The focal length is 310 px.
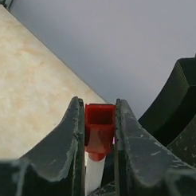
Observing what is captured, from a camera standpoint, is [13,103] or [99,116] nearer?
[99,116]

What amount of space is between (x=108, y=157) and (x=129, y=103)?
0.622 m

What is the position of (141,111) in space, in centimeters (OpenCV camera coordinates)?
(11.0, 3.2, 79.4)

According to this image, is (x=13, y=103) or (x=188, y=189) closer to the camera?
(x=188, y=189)

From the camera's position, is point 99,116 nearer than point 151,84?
Yes

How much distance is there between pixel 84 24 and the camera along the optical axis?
77.4cm

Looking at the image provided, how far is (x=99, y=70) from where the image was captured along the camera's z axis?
0.806 metres

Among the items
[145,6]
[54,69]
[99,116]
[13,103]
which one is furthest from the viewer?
[54,69]

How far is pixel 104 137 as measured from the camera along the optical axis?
0.440 feet

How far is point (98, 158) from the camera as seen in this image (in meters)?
0.147

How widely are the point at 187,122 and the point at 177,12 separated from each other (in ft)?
1.806

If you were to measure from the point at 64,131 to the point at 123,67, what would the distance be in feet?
2.208

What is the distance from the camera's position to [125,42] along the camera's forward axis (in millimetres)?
740

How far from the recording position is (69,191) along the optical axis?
6.6 cm

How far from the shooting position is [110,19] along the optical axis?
735mm

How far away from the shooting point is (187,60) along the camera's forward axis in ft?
0.514

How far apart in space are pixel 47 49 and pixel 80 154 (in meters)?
0.712

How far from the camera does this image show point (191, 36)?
0.659 meters

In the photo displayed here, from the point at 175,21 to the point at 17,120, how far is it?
388 mm

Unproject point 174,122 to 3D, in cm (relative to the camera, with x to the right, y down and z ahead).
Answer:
(3.8, 1.2, 15.8)

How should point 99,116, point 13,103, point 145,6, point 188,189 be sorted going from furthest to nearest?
point 145,6
point 13,103
point 99,116
point 188,189

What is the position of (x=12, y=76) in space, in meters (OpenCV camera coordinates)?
(-0.181, -0.045, 0.659)

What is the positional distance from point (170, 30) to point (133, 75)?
0.147m
